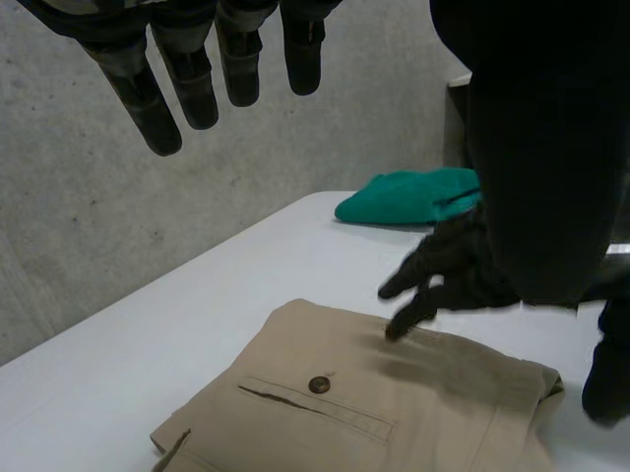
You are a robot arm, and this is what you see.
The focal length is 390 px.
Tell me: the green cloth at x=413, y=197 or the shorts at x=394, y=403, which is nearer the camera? shorts
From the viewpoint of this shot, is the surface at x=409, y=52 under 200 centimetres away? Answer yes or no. yes
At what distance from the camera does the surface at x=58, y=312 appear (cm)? 58.8
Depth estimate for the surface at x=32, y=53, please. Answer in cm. 54.0
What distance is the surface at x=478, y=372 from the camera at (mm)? 305
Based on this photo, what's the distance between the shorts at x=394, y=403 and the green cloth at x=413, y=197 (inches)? 14.9
